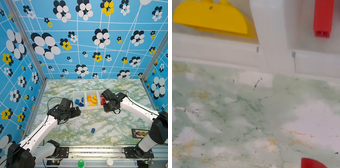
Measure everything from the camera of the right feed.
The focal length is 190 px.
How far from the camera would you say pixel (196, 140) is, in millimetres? 242 mm
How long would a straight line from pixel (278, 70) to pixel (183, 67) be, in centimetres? 11.5 cm
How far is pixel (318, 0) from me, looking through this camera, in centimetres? 15.6 cm
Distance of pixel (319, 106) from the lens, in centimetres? 19.3 cm
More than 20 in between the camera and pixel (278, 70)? no
